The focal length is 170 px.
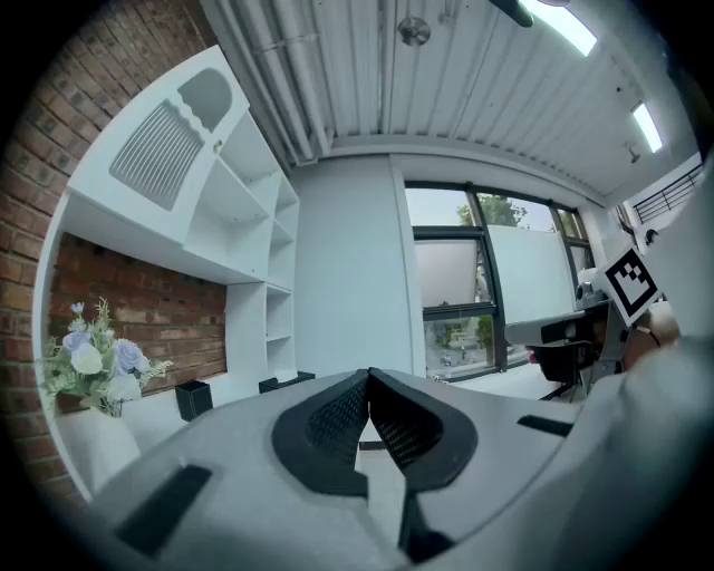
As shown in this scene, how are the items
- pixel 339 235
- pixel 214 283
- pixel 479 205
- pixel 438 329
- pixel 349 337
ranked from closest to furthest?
pixel 214 283 → pixel 349 337 → pixel 339 235 → pixel 438 329 → pixel 479 205

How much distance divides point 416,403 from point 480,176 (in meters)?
2.586

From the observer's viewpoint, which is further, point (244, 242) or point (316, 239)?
point (316, 239)

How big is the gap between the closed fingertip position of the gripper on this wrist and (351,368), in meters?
1.183

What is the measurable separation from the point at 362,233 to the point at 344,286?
46.5 centimetres

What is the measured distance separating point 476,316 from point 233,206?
2.004 metres

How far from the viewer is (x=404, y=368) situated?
1144 mm

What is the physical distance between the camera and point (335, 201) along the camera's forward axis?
4.741 ft

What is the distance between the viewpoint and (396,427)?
74mm

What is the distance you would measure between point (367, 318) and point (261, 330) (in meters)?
0.745

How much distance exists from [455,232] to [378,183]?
93.6 cm

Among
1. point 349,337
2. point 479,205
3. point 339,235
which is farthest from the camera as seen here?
point 479,205

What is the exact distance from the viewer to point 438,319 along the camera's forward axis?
1.448m

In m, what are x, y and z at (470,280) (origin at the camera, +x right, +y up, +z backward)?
(1.185, 0.053, -1.652)

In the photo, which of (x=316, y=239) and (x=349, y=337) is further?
(x=316, y=239)

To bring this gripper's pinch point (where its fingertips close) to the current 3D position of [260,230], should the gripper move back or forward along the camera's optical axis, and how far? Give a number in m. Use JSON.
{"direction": "forward", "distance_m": 0.610}

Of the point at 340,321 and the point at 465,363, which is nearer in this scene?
the point at 340,321

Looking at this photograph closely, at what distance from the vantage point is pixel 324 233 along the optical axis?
1377 mm

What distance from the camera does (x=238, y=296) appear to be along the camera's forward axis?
68.0cm

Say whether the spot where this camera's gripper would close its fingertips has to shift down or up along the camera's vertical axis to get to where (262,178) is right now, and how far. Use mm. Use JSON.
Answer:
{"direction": "up", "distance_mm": 656}

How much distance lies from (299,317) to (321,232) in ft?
2.378

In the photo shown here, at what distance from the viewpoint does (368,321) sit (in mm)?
1217

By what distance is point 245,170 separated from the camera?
2.332 ft

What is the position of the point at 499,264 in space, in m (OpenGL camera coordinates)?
(1.504, 0.224, -1.535)

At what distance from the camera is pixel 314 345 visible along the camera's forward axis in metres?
1.198

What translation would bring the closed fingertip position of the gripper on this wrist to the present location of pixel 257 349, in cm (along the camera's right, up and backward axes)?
(-45.6, -22.5, -52.5)

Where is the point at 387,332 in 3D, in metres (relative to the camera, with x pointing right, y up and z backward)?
(0.193, -0.349, -1.198)
